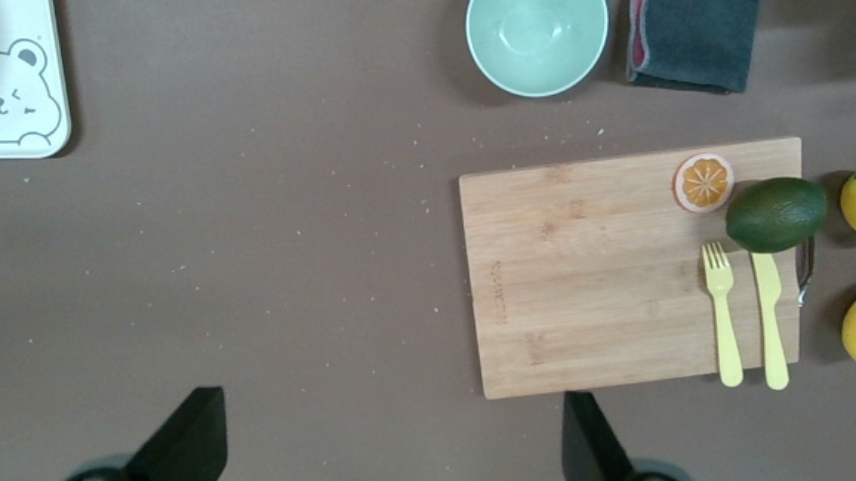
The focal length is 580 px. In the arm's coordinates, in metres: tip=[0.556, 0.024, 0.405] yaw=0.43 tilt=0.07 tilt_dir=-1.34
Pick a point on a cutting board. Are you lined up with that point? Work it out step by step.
Cutting board: at (593, 301)
Where the gripper would land: (427, 181)
Offset right in the picture ≈ 0.165 m
Offset up in the picture ≈ -0.122 m
Picture right, in the arm's axes = (cos(yaw), sin(yaw)) = (cos(0.43), sin(0.43)) = (0.909, 0.417)
Picture up, in the arm's axes = (-sin(yaw), cos(yaw)) = (-0.417, 0.909)
Move = offset right · picture right + offset up · picture up = 0.165 · (0.909, 0.417) + (-0.122) · (-0.417, 0.909) = (0.201, -0.042) m
Goal = tip + move = (0.556, 0.024) + (0.201, -0.042) = (0.757, -0.018) m
Length of the move = √(0.201² + (-0.042)²) = 0.205 m
Lined up (within 0.02 m)? 0.205 ≥ 0.02, so no
